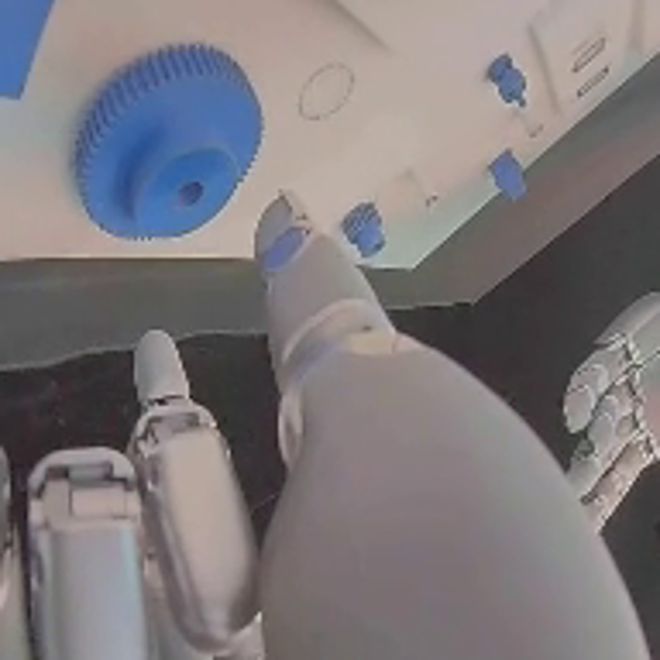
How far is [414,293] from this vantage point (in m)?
0.523

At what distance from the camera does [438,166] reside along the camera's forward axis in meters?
0.279

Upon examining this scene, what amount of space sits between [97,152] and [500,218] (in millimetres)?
419

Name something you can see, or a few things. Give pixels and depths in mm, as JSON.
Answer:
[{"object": "blue block", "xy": [8, 1], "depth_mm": 60}]

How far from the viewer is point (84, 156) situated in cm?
11.9

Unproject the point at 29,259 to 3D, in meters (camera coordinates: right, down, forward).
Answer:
(-0.112, -0.024, 0.152)

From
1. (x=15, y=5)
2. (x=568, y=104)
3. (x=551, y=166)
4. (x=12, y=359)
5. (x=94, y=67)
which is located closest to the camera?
(x=15, y=5)

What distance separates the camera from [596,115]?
343mm

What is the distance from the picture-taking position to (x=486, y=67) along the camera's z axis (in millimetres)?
211

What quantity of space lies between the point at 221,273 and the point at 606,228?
0.718m

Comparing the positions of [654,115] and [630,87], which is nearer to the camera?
[630,87]

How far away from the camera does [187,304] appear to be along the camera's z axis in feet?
0.834

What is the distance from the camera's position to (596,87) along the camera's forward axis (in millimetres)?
276

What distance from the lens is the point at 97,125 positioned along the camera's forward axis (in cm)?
11.5

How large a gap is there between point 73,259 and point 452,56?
0.172 meters

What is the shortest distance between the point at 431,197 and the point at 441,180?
0.057ft

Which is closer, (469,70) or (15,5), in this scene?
(15,5)

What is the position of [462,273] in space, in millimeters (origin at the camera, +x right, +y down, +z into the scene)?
(165, -59, 570)
